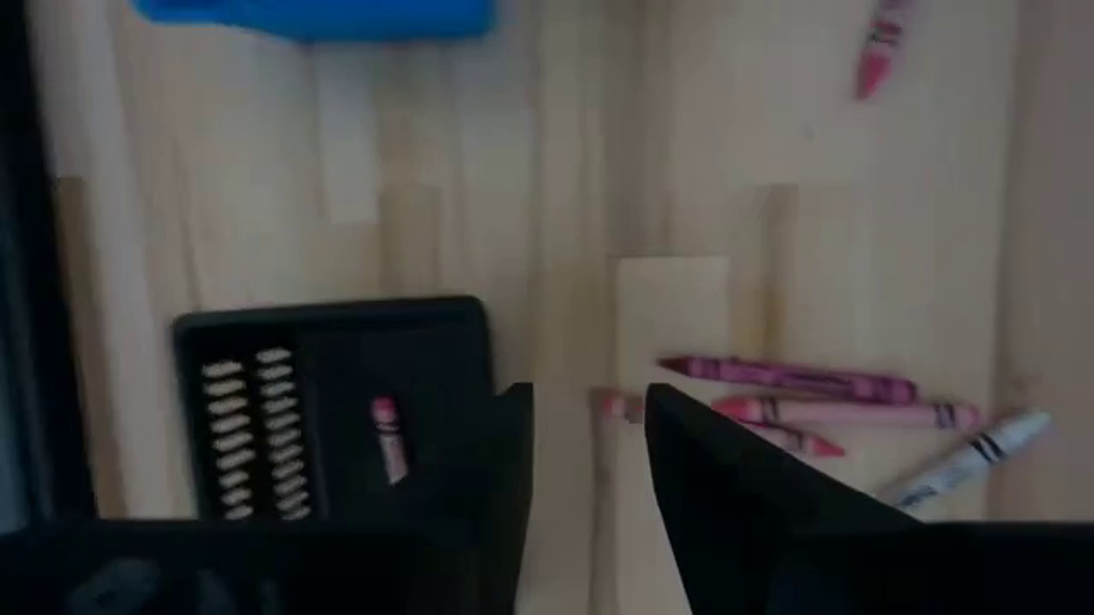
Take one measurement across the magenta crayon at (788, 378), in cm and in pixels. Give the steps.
True size ≈ 9.3 cm
Endpoints: (658, 363), (916, 393)
Size in pixels = √((916 − 658)² + (393 − 363)²) = 260 px
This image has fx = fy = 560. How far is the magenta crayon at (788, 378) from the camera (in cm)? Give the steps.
Distance from the camera = focal length × true size / size in pixels = 560 × 9.3 / 260 = 20.0 cm
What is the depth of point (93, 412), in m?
0.260
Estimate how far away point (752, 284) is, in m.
0.207
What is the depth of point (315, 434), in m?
0.240
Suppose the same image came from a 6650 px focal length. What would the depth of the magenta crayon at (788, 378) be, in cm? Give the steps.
Distance from the camera = focal length × true size / size in pixels = 6650 × 9.3 / 260 = 237.9 cm
